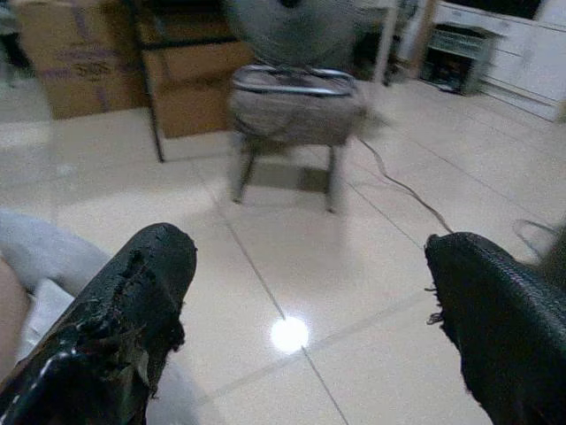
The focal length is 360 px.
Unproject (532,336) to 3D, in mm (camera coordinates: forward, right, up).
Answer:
(64, 44, -22)

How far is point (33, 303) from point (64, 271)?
81mm

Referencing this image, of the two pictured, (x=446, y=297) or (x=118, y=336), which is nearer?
(x=118, y=336)

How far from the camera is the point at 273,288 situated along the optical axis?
1.07 m

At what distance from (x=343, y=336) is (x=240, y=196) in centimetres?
65.5

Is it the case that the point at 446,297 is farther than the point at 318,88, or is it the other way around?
the point at 318,88

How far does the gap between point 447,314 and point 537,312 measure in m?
0.03

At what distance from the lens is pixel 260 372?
2.900ft

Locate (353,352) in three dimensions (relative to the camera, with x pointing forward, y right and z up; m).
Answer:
(0.928, 0.183, -0.366)

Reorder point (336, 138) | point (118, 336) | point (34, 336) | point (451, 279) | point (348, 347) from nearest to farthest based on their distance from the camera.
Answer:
point (118, 336) < point (451, 279) < point (34, 336) < point (348, 347) < point (336, 138)

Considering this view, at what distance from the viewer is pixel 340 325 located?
0.99 meters

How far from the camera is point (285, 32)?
1118 mm

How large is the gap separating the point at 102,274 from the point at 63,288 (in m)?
0.69

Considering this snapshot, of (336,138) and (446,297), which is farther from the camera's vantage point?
(336,138)

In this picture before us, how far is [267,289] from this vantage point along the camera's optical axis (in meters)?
1.07

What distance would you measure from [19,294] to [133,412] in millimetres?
710

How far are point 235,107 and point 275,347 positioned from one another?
0.71 metres

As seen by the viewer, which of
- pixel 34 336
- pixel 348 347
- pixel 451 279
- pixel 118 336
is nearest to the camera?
pixel 118 336

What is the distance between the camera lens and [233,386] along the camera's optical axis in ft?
2.81

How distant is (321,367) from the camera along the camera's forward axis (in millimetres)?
898

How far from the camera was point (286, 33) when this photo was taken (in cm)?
111.7

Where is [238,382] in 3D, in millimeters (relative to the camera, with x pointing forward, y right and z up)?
(866, -105, -411)

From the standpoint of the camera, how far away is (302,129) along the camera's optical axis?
3.719 feet
